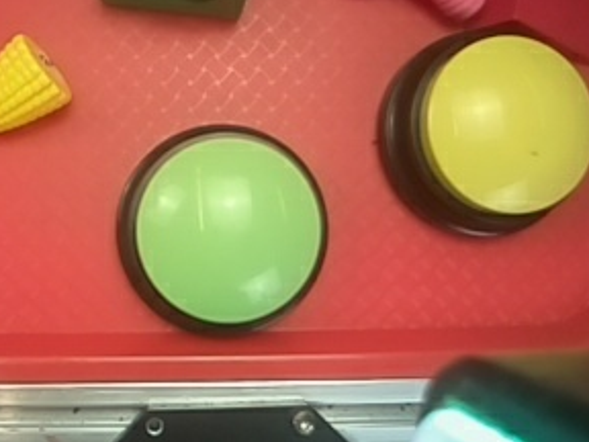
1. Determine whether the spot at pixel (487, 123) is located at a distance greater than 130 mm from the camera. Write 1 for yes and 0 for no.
1
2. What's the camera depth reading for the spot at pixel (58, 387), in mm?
About 268 mm
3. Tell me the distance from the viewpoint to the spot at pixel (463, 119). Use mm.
About 277 mm
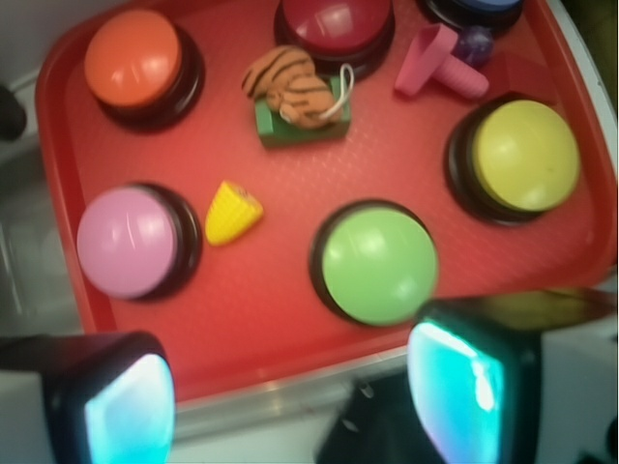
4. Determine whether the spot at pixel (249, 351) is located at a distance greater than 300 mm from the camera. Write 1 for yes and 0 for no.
0
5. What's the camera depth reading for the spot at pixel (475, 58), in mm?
About 209 mm
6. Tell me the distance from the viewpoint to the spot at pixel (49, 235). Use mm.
About 248 mm
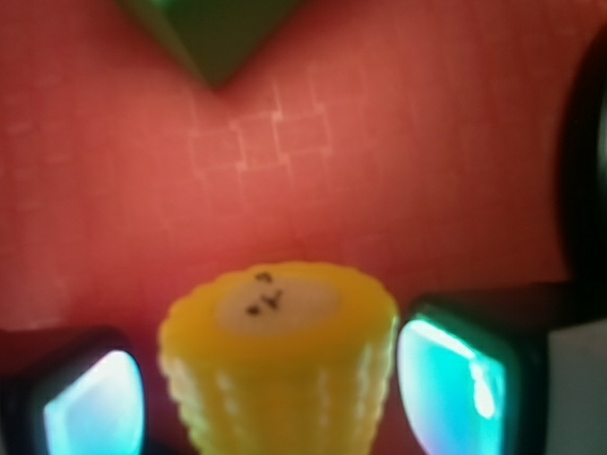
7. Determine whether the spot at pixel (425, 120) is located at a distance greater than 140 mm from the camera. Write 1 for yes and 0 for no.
0
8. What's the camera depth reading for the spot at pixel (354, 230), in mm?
About 68 mm
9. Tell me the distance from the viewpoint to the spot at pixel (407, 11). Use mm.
About 68 mm
